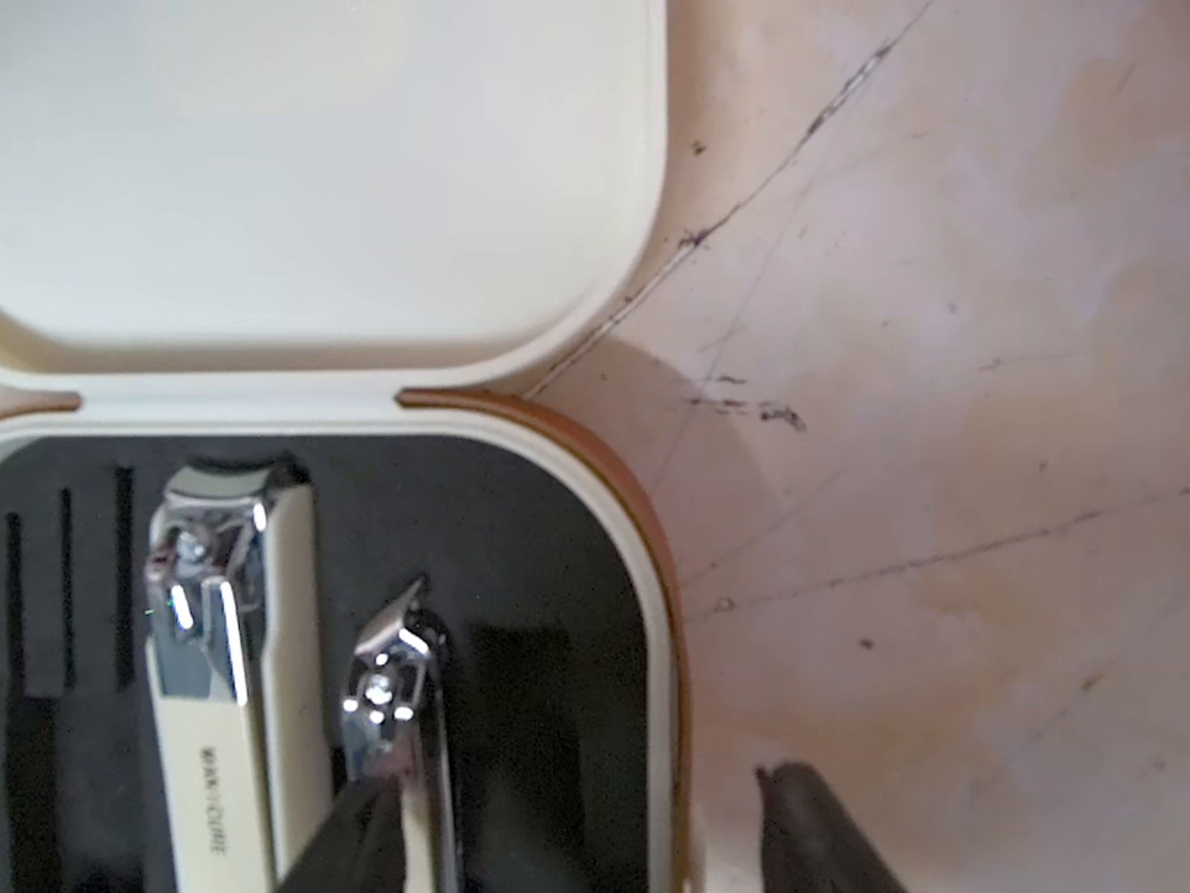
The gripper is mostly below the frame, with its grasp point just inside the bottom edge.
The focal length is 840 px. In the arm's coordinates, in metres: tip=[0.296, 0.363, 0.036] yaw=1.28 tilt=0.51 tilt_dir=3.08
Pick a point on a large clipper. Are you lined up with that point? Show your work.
Large clipper: pixel (218, 736)
Going straight down, the gripper lands at: (579, 810)
Offset right in the image ≈ -0.043 m
Offset up in the image ≈ 0.010 m
Image right, in the arm's axes = (cos(yaw), sin(yaw)) = (cos(1.28), sin(1.28)) = (0.287, 0.958)
Image up, in the arm's axes = (-sin(yaw), cos(yaw)) = (-0.958, 0.287)
Move = offset right × image right + offset up × image up = -0.043 × (0.287, 0.958) + 0.010 × (-0.958, 0.287) = (-0.022, -0.038) m
New position = tip + move = (0.296, 0.363) + (-0.022, -0.038) = (0.274, 0.325) m
Length of the move = √((-0.022)² + (-0.038)²) = 0.044 m
Lined up (within 0.02 m)? 0.044 ≥ 0.02, so no
